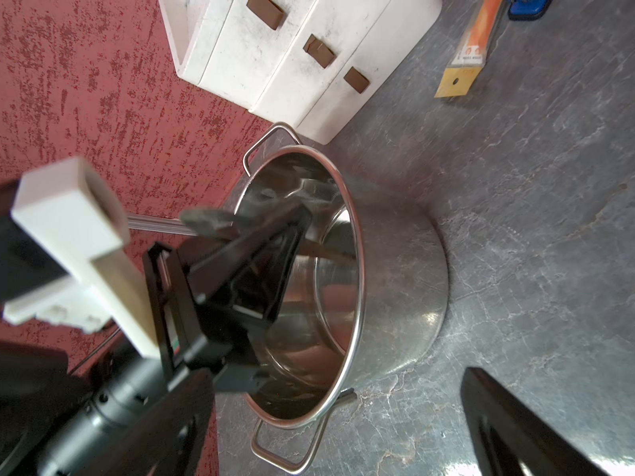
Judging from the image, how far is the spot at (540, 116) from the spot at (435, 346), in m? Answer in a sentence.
Going straight from the spot at (540, 116) to the spot at (435, 346) covers 0.255 metres.

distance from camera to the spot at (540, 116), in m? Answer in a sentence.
From the viewpoint of this photo, the spot at (540, 116) is 0.251 metres away.

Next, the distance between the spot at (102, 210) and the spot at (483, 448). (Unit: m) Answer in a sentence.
The direct distance between the spot at (102, 210) and the spot at (483, 448) works out to 0.155 metres.

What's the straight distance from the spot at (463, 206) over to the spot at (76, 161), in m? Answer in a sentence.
Measured point to point, the spot at (463, 206) and the spot at (76, 161) are 0.328 metres apart.

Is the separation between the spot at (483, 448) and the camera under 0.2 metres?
yes

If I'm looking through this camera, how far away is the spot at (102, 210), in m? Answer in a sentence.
The estimated depth of the spot at (102, 210) from the camera is 0.109 metres.

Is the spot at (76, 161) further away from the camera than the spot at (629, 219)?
no

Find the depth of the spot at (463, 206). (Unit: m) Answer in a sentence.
The depth of the spot at (463, 206) is 0.301 metres.

